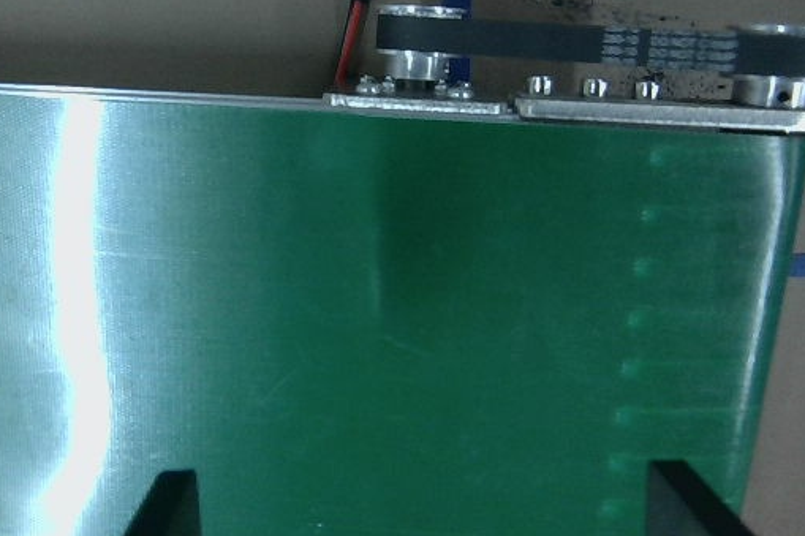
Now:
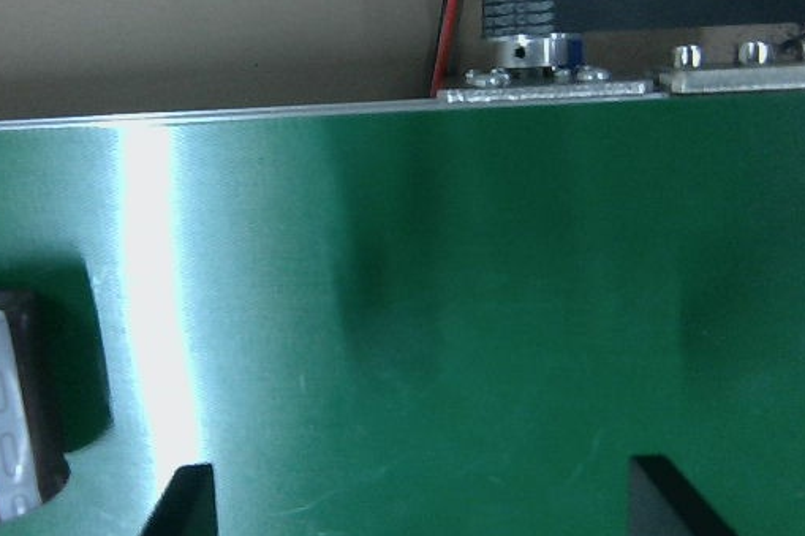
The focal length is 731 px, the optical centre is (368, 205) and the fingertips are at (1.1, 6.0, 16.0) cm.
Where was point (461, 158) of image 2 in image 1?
[339, 156]
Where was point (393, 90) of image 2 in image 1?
[298, 85]
